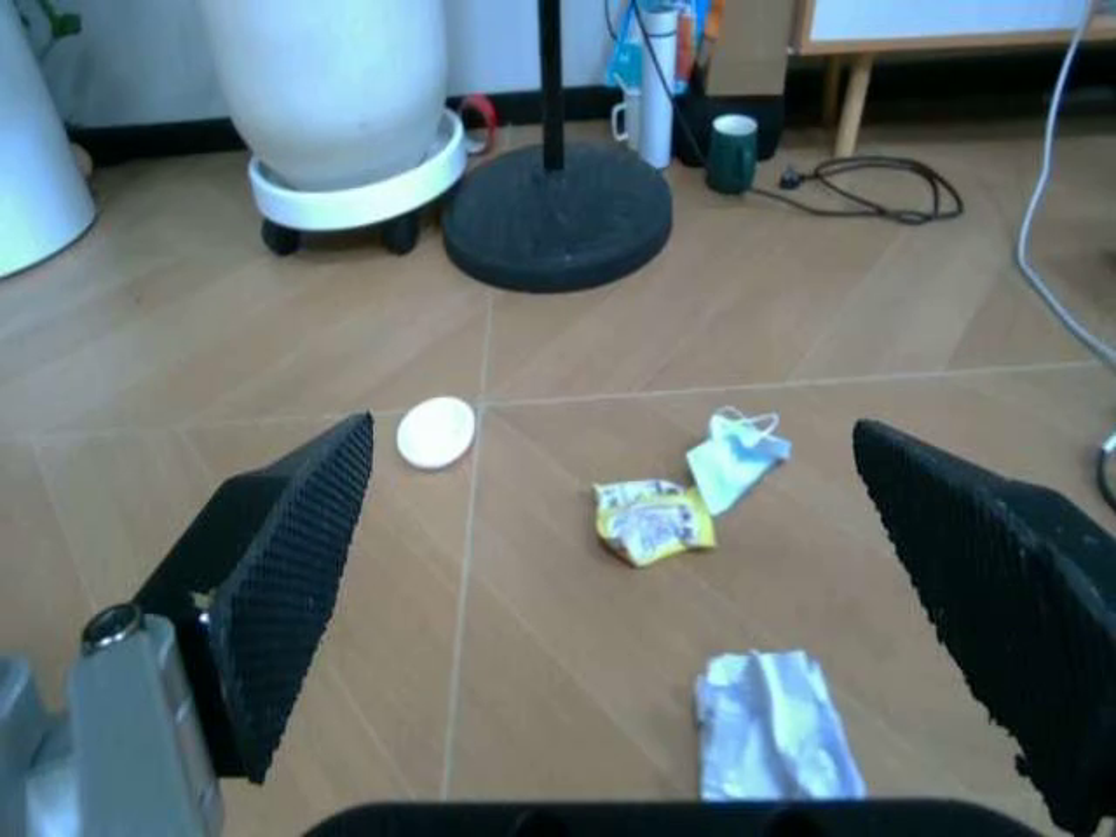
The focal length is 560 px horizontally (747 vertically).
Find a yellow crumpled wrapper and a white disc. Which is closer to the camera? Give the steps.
Yellow crumpled wrapper: at (654, 522), depth ≈ 57.1 cm
White disc: at (436, 429), depth ≈ 67.8 cm
Comparison: 57.1 < 67.8
Closer: yellow crumpled wrapper
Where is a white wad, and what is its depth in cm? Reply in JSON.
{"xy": [776, 726], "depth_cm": 37.0}
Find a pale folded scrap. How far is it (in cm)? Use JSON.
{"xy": [740, 459], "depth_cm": 60.0}
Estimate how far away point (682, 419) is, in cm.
69.2
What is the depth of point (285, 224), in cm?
93.5
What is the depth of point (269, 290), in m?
0.945
